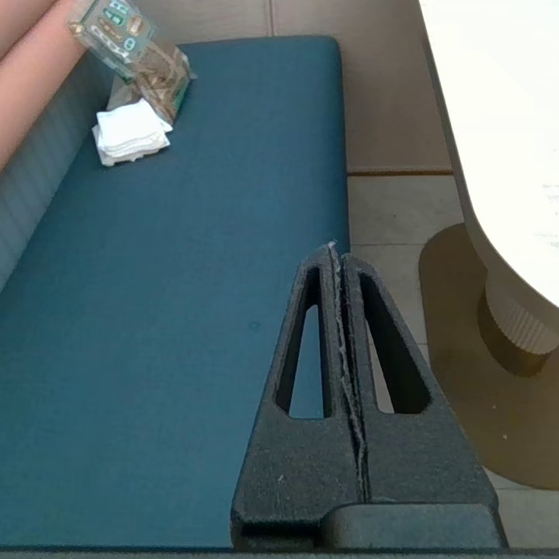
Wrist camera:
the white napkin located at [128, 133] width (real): 14 centimetres.
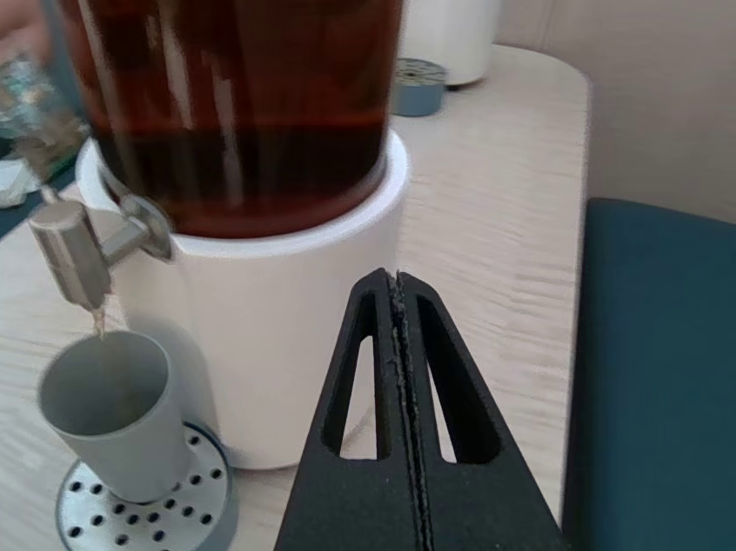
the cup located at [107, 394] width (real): 7 centimetres.
